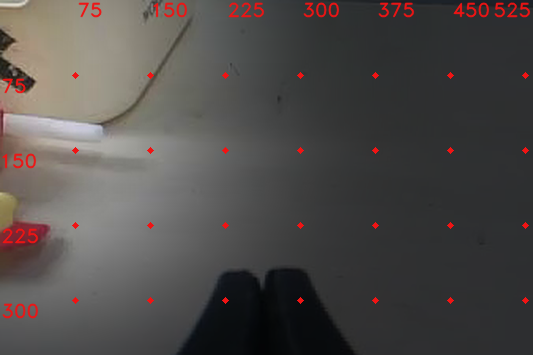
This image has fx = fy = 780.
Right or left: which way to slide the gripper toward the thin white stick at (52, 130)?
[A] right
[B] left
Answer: B
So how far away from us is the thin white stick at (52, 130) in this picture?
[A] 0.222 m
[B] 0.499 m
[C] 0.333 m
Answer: B
